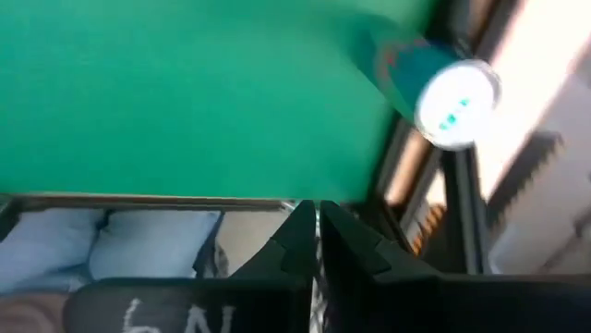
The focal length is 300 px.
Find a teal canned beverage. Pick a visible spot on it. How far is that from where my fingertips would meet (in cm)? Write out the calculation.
Where the fingertips would meet: pixel (323, 215), depth ≈ 10.9 cm
Teal canned beverage: pixel (440, 87), depth ≈ 16.8 cm
Forward = object depth - fingertip depth = 16.8 - 10.9 = 5.9 cm
Right of the fingertips ≈ 7.1 cm
Down from the fingertips ≈ -6.2 cm
Straight-line distance = √(forward² + right² + down²) = √(5.9² + 7.1² + (-6.2)²) = 11.1 cm
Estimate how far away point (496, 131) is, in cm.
35.4
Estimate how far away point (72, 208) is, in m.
0.345
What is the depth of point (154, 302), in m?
0.033
